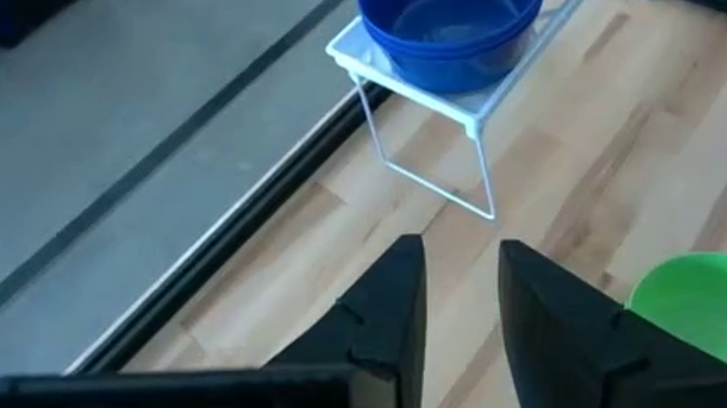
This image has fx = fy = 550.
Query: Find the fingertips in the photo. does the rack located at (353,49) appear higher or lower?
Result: higher
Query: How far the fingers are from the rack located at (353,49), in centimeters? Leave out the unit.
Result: 31.1
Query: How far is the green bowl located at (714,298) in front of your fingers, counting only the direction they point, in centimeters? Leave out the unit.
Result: 24.1
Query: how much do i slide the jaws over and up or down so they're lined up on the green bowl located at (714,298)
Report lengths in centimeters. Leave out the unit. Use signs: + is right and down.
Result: +20.4, +16.9
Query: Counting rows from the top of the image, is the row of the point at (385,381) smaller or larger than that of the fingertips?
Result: larger
